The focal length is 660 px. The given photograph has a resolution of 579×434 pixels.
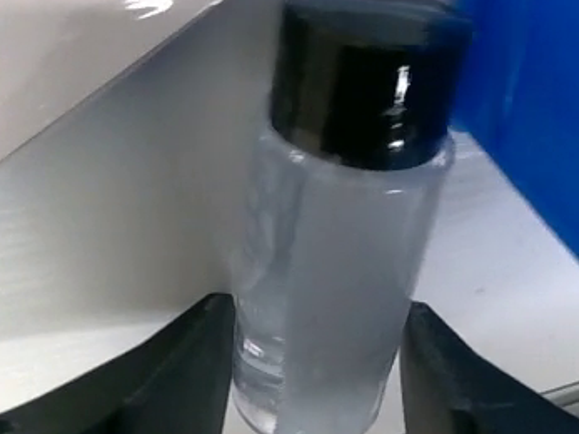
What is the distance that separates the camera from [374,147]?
0.324ft

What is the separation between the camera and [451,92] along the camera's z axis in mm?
100

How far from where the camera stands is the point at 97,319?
0.144 meters

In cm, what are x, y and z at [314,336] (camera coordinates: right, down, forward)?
(0.5, 2.2, 12.3)

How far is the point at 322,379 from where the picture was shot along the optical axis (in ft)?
0.425

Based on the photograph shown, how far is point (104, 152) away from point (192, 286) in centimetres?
3.9

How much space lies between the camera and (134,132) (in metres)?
0.120

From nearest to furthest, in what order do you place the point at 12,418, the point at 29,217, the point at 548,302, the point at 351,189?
the point at 12,418, the point at 351,189, the point at 29,217, the point at 548,302

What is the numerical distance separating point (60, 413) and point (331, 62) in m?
0.059

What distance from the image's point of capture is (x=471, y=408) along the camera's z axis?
82mm

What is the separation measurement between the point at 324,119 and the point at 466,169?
0.198ft

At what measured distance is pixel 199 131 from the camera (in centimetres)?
12.3

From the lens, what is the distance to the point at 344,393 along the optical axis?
5.25 inches

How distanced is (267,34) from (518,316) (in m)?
0.118

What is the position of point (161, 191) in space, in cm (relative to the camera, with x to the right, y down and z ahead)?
(-2.5, -0.5, 12.9)

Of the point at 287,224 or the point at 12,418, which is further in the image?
the point at 287,224

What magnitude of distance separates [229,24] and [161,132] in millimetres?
23

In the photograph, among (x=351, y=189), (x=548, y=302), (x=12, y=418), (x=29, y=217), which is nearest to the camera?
(x=12, y=418)

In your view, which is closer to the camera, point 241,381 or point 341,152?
point 341,152

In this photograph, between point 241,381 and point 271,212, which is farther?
point 241,381

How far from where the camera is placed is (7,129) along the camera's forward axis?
0.113 metres

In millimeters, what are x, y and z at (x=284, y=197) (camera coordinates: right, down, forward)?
(-1, -3, 108)

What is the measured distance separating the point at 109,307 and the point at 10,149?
0.140ft
